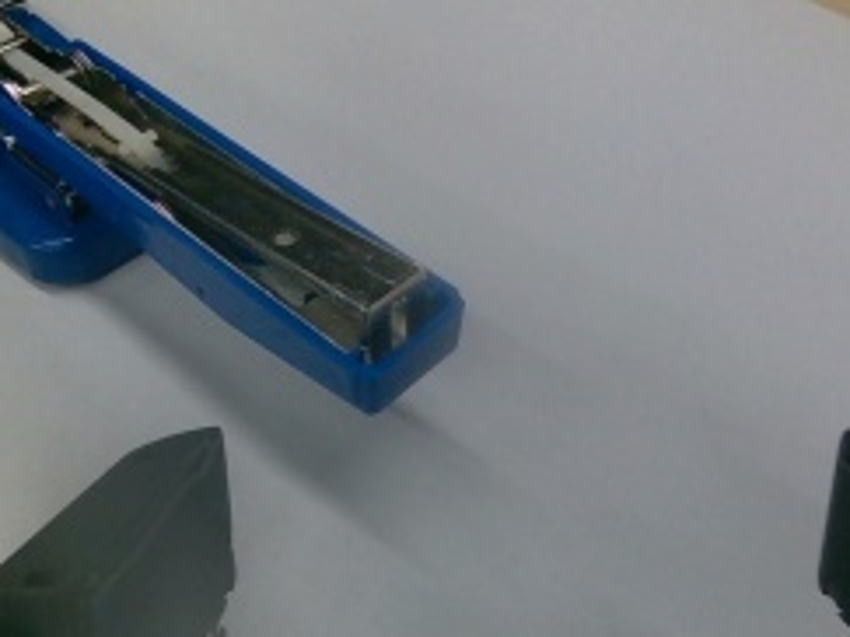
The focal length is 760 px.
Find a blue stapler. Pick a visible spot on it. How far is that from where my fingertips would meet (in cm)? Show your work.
Where the fingertips would meet: pixel (517, 463), depth ≈ 11.2 cm
Blue stapler: pixel (85, 173), depth ≈ 14.7 cm
Ahead = object depth - fingertip depth = 14.7 - 11.2 = 3.5 cm
Right of the fingertips ≈ -8.1 cm
Down from the fingertips ≈ -5.4 cm
Total distance = sqrt(ahead^2 + right^2 + down^2) = sqrt(3.5^2 + (-8.1)^2 + (-5.4)^2) = 10.3 cm
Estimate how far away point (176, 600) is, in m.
0.077
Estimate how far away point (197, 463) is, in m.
0.086
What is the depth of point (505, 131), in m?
0.211
